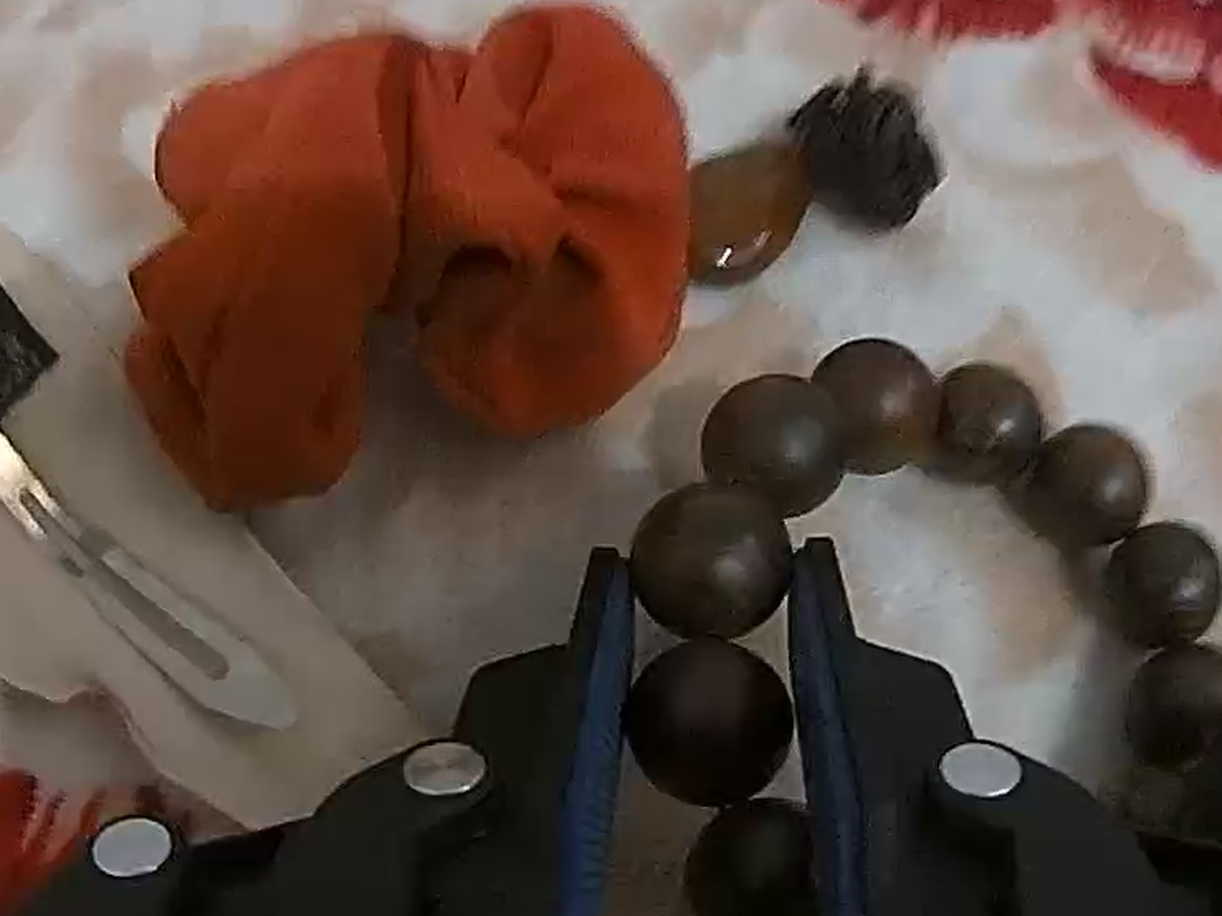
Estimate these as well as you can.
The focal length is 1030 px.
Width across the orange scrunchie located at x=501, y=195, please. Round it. 5 cm.
